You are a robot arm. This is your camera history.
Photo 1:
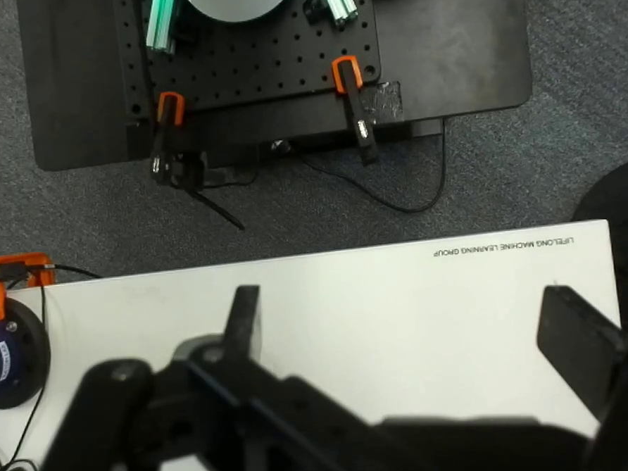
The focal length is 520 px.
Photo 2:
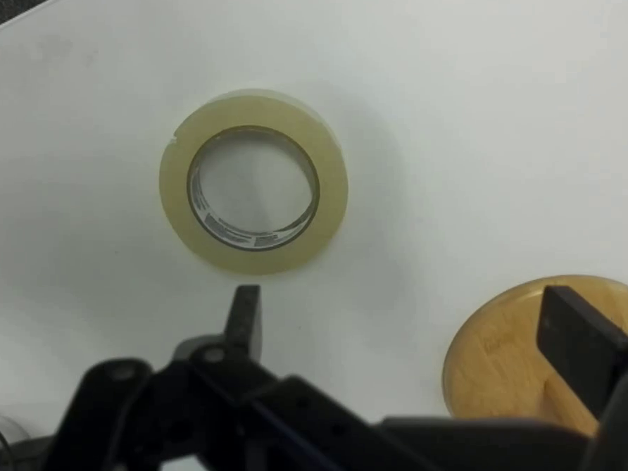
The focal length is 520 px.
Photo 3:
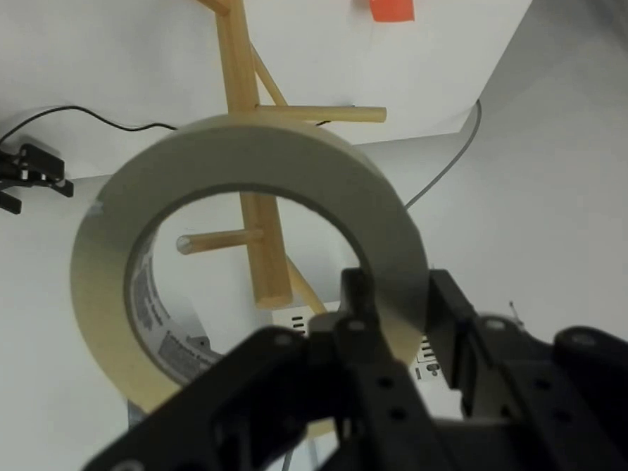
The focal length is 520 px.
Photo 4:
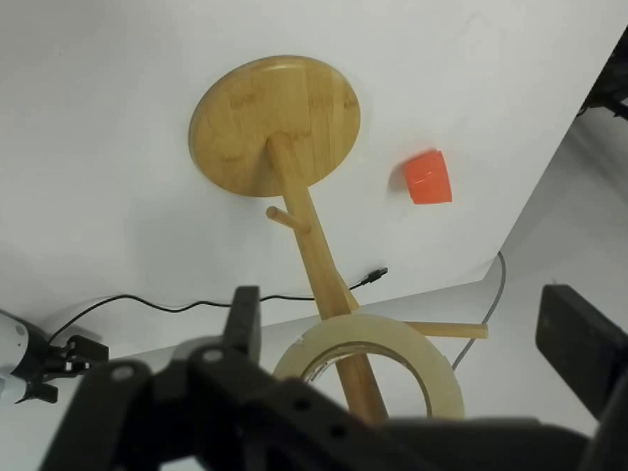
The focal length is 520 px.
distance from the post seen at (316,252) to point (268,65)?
Somewhere around 0.162 meters.

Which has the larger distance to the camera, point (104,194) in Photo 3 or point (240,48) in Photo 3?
Point (240,48) in Photo 3 is further.

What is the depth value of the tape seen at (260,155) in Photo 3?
Roughly 0.143 meters.

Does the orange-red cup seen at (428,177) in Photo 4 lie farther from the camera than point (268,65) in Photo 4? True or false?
True.

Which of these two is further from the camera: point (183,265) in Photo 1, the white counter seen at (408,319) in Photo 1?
Point (183,265) in Photo 1, by depth.

